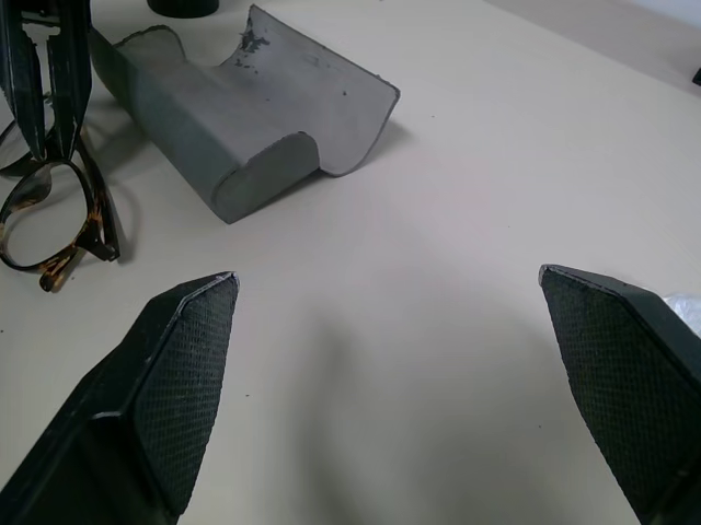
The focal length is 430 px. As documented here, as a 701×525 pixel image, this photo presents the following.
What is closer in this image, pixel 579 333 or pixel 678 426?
pixel 678 426

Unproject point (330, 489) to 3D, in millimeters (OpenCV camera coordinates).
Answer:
(-5, 69, 131)

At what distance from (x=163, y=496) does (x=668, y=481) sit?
0.241 feet

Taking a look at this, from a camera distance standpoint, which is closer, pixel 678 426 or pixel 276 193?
pixel 678 426

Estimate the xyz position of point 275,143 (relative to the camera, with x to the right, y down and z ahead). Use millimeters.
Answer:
(-33, -54, 198)

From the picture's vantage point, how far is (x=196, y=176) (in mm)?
206

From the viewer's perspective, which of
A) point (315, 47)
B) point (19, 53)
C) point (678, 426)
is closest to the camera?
point (678, 426)

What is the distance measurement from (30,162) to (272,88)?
0.449ft

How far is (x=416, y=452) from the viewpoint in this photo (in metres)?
0.139

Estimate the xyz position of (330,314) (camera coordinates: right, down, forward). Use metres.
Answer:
(-0.007, 0.021, 0.174)

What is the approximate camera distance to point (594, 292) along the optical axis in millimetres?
80

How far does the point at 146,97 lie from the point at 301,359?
0.538 ft

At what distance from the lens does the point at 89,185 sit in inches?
8.36

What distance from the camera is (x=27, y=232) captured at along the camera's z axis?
192 millimetres

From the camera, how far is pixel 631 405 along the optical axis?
0.069 metres

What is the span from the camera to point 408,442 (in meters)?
0.141

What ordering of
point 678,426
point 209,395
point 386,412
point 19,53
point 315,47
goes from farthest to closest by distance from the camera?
point 315,47
point 19,53
point 386,412
point 209,395
point 678,426

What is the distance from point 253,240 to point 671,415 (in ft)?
0.556

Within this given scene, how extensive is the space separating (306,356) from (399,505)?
2.28 inches

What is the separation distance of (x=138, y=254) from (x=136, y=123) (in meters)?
0.097

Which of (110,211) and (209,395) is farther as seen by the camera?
(110,211)

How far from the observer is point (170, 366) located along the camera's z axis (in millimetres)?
66

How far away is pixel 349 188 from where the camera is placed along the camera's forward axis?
9.11 inches
